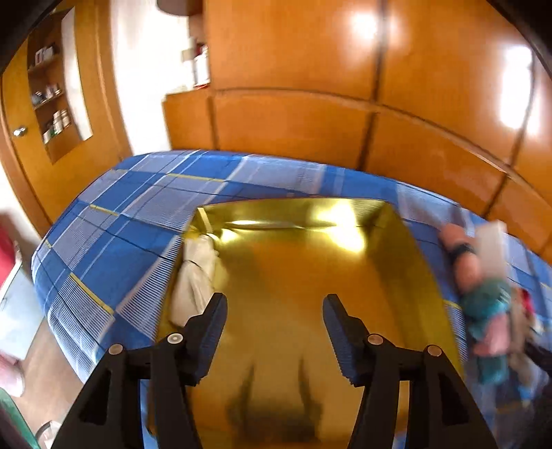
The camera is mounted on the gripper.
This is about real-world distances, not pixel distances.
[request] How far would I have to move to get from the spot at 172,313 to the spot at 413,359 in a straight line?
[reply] approximately 19.1 centimeters
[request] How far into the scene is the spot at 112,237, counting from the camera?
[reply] approximately 29.2 centimeters
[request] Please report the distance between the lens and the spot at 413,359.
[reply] approximately 6.2 centimeters
